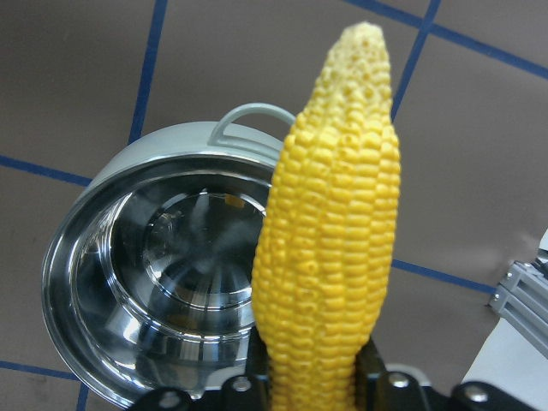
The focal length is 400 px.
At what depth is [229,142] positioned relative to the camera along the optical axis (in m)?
0.273

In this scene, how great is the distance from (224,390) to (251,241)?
10.85 inches

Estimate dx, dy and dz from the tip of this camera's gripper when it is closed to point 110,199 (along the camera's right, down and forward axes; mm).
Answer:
(-127, -62, 111)

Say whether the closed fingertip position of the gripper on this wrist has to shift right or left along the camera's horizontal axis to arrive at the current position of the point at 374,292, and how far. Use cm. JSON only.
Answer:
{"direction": "right", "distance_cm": 1.9}

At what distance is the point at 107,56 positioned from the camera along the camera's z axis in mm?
354

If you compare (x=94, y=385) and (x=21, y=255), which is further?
(x=21, y=255)

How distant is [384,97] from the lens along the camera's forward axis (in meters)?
0.117

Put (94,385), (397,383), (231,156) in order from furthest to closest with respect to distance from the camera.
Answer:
1. (94,385)
2. (231,156)
3. (397,383)

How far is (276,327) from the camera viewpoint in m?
0.126

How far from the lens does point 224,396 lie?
10.9 cm

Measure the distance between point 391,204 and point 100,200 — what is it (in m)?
0.215

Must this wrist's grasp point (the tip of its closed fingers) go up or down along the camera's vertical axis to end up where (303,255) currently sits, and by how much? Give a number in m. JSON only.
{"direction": "up", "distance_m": 0.043}

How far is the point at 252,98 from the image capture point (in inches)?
14.95

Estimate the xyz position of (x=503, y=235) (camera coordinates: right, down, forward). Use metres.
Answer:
(0.262, 0.035, 0.460)

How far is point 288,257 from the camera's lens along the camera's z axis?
0.121 metres

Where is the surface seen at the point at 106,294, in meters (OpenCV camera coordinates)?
(-0.149, 0.079, 0.345)

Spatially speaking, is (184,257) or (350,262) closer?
(350,262)

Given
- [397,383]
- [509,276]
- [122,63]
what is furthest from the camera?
[509,276]

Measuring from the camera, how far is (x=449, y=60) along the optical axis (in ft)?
1.272

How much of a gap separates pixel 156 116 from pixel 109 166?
0.100 m

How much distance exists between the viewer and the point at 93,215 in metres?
0.276

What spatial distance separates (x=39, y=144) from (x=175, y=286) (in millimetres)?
186

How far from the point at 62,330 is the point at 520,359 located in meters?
0.548

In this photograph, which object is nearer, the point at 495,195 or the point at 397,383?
the point at 397,383

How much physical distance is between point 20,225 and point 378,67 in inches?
16.00

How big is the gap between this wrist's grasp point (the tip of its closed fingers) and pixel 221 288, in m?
0.249

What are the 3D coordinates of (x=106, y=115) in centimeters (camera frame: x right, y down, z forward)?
(-16.0, -8.4, 37.0)
